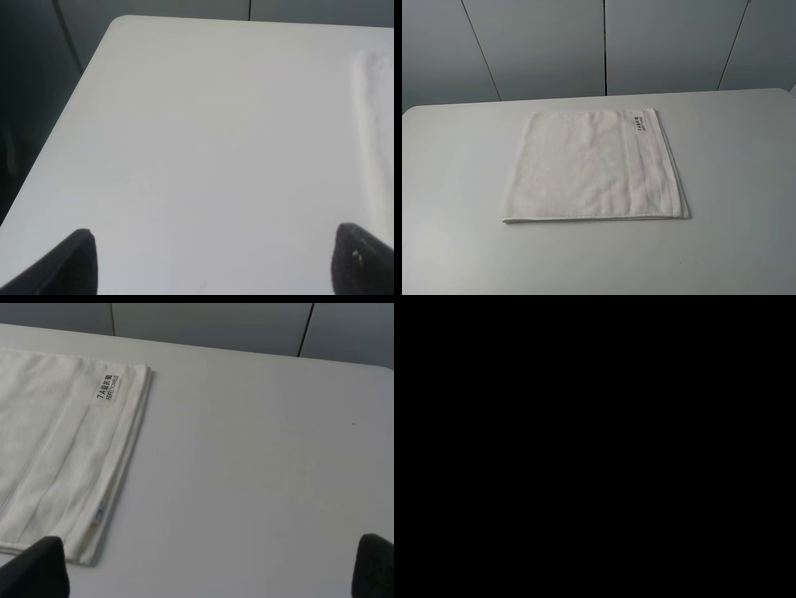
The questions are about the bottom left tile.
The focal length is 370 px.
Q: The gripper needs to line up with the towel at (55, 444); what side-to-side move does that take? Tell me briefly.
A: 18.4 cm to the left, more or less.
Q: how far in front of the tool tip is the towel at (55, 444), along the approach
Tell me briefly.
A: Something like 35.2 cm.
